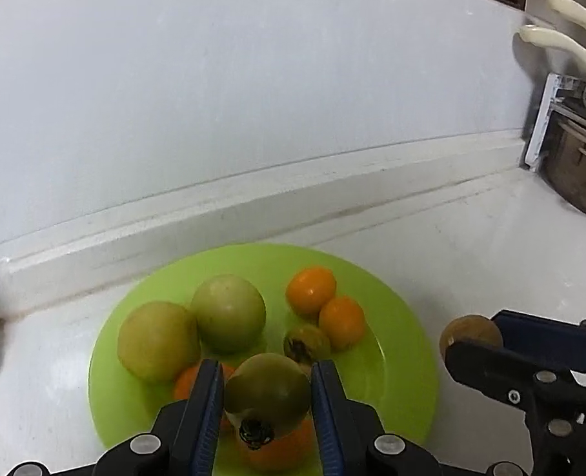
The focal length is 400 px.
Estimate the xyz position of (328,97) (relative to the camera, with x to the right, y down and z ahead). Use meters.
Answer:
(0.033, -0.128, 0.344)

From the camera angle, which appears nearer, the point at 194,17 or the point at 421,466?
the point at 421,466

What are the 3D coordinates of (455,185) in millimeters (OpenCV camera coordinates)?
(216, -72, 492)

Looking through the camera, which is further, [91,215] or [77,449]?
[91,215]

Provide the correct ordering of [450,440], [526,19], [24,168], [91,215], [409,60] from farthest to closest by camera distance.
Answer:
[526,19] > [409,60] > [91,215] > [24,168] > [450,440]

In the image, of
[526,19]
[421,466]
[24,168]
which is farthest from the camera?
[526,19]

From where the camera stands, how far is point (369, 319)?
0.907 ft

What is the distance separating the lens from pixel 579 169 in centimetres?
46.1

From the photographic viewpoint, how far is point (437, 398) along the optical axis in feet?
0.78

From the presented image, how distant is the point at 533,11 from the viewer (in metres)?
0.50

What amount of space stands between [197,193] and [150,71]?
0.11 meters

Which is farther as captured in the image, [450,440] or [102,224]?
[102,224]

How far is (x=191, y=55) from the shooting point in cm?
26.1

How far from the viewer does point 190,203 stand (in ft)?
1.07

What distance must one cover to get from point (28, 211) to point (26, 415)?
150mm

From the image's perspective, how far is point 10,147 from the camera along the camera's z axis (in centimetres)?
22.0

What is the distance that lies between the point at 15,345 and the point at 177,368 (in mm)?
153

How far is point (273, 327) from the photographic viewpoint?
0.28 meters

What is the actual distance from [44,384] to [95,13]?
25.6 cm

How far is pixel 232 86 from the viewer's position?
0.29 m

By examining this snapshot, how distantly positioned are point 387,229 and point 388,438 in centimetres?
33.1

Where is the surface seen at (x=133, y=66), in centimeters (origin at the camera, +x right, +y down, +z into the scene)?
(-10.8, -12.2, 24.2)

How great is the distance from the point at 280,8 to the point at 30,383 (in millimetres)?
337
